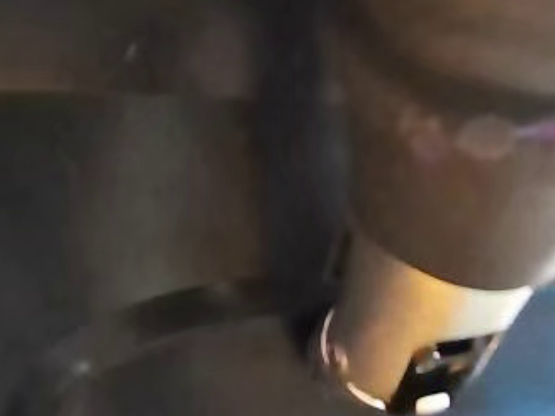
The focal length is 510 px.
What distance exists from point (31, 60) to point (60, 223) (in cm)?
4.3

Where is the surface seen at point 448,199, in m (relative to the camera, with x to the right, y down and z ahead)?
(0.026, -0.001, 0.078)

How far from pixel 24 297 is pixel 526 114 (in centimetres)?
11.6

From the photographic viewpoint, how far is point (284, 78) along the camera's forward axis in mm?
150

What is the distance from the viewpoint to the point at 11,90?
5.04 inches

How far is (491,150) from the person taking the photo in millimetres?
67

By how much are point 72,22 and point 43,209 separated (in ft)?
0.165

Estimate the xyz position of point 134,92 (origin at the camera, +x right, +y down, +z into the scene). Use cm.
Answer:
(-3.9, -3.1, 13.4)

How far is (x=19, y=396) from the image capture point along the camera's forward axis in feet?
0.401

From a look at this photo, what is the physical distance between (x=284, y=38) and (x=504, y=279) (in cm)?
9.2

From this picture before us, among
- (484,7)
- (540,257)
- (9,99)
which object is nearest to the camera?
(484,7)

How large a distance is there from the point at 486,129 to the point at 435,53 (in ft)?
0.041

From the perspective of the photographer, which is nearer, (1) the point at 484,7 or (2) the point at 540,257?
(1) the point at 484,7

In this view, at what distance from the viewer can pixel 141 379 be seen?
0.420 feet

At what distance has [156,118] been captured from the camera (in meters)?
0.136

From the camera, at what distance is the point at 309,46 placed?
146 mm

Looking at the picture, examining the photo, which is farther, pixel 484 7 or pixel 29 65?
pixel 29 65

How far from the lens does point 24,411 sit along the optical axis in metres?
0.122

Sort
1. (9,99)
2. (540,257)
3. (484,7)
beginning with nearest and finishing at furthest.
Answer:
(484,7) < (540,257) < (9,99)

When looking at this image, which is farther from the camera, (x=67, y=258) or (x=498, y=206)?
(x=67, y=258)

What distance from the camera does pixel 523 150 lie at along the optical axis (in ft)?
0.218

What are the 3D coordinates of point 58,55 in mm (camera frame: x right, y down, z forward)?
(-58, -41, 131)
